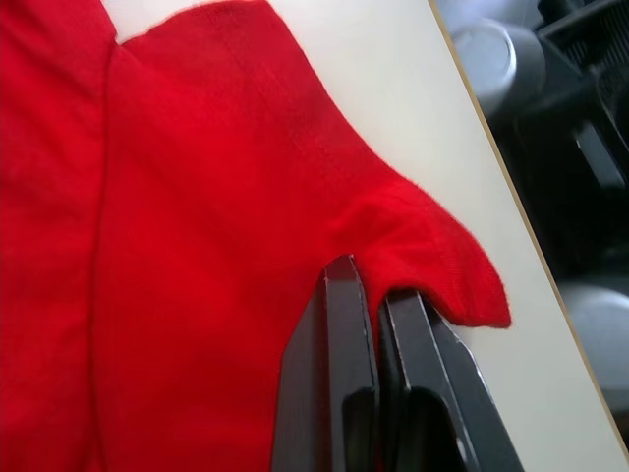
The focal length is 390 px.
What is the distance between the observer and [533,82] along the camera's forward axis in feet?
1.025

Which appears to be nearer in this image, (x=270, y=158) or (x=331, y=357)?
(x=331, y=357)

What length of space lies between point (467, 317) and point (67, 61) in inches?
5.30

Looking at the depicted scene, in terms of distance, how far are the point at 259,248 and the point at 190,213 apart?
0.074 ft

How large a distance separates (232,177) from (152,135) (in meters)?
0.027

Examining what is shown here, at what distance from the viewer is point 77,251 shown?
0.107 metres

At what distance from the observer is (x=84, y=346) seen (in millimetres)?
101

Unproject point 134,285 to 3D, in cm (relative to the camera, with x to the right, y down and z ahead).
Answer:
(-4.9, 1.4, 10.4)

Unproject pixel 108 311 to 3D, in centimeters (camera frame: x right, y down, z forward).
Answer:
(-5.5, 2.0, 10.3)

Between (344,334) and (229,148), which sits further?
(229,148)

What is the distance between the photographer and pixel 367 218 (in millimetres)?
97

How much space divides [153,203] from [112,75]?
4.4 cm

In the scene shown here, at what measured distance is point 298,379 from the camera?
0.198 ft

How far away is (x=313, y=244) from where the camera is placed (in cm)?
10.6

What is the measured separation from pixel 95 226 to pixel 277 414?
8.2 centimetres

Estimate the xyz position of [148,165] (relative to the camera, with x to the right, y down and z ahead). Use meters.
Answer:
(-0.048, -0.020, 0.112)

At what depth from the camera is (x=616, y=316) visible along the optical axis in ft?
0.836

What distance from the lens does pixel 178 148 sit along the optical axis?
0.362ft

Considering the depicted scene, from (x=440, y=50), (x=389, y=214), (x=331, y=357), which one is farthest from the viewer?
(x=440, y=50)

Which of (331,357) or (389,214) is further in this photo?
(389,214)

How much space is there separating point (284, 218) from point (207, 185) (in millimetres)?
24

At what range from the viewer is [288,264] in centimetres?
10.6

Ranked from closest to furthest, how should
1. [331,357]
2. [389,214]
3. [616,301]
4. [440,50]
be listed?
[331,357] → [389,214] → [440,50] → [616,301]
